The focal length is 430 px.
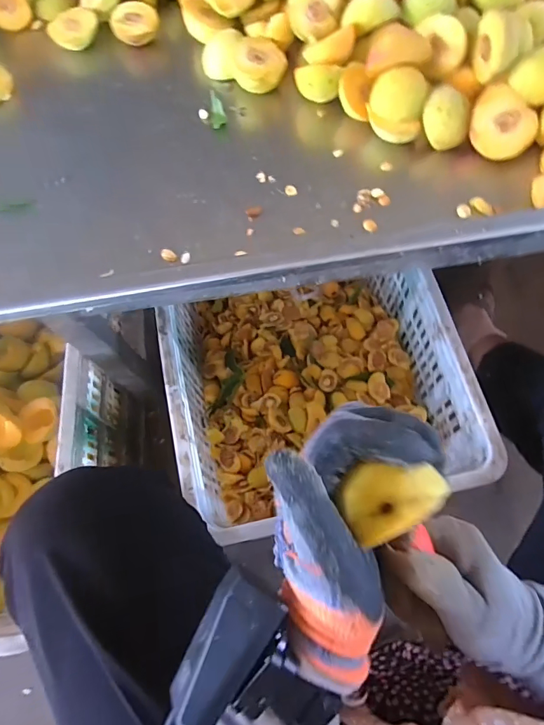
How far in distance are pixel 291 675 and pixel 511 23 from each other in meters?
0.568

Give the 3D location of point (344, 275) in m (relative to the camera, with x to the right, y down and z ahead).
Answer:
(0.078, -0.093, 0.464)

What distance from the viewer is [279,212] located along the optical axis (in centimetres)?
46.4

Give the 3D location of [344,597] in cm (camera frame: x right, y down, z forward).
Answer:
(3.4, 10.9, 20.1)

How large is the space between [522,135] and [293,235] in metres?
0.265

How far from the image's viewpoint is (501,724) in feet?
0.766

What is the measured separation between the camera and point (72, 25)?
0.557 meters

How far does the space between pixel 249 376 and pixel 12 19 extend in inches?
23.54

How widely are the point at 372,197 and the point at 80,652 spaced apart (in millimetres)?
482

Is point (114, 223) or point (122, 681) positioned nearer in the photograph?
point (122, 681)

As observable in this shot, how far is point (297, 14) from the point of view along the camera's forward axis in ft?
1.659

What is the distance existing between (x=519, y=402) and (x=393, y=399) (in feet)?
0.551

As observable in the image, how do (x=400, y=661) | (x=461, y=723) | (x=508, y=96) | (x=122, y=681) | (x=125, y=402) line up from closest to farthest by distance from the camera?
(x=461, y=723) < (x=122, y=681) < (x=400, y=661) < (x=508, y=96) < (x=125, y=402)

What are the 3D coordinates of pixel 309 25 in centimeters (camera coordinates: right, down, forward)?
(4.4, -39.6, 50.5)

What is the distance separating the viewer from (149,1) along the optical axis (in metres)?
0.578

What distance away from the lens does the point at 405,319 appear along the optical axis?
656mm

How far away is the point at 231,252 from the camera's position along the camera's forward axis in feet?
1.458

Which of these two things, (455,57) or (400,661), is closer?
(400,661)

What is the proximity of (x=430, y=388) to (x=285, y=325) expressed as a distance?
0.264m

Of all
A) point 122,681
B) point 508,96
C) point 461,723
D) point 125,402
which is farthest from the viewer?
point 125,402

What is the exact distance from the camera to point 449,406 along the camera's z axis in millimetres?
561

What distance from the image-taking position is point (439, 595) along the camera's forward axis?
23.2 centimetres

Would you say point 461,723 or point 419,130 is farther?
point 419,130
